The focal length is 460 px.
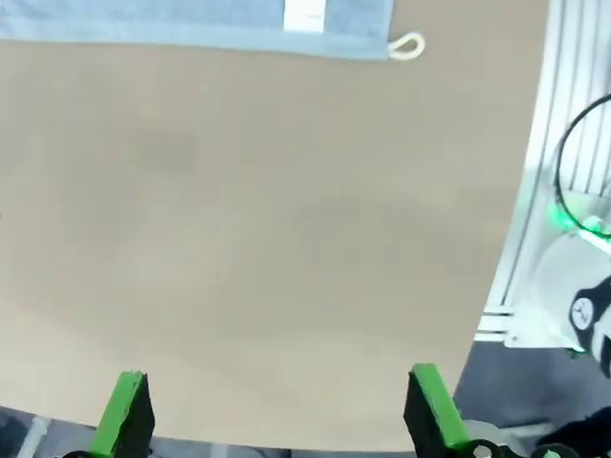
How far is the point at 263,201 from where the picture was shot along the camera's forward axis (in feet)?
1.276

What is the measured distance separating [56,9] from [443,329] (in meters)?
0.468

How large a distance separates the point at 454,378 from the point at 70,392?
43.1 cm

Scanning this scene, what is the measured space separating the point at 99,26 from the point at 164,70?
0.226 ft

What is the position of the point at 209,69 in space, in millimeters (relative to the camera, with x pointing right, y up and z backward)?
(-75, 128, -348)

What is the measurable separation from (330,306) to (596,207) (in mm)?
420

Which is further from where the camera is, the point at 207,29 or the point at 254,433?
the point at 254,433

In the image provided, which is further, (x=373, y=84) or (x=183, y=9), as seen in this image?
(x=373, y=84)

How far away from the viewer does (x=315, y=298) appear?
1.393 ft

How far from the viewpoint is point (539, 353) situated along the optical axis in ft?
5.403

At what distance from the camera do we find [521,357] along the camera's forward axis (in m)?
1.646

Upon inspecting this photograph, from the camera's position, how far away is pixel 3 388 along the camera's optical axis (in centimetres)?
44.5

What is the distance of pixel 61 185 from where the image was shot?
37.0cm

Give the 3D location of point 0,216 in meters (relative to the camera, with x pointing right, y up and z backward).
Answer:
(-0.290, 0.016, -0.373)

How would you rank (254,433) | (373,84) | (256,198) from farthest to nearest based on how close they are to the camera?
(254,433)
(256,198)
(373,84)

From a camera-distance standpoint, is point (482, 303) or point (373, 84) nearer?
point (373, 84)

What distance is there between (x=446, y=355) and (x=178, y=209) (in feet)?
1.013

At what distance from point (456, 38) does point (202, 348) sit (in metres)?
0.371

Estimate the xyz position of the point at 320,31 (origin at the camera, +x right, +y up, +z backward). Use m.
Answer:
(0.013, 0.157, -0.343)

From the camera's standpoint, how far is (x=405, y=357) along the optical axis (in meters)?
0.456

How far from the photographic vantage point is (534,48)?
0.357 m

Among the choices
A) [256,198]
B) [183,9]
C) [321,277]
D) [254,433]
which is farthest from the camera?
[254,433]

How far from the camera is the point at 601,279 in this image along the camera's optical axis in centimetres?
46.8
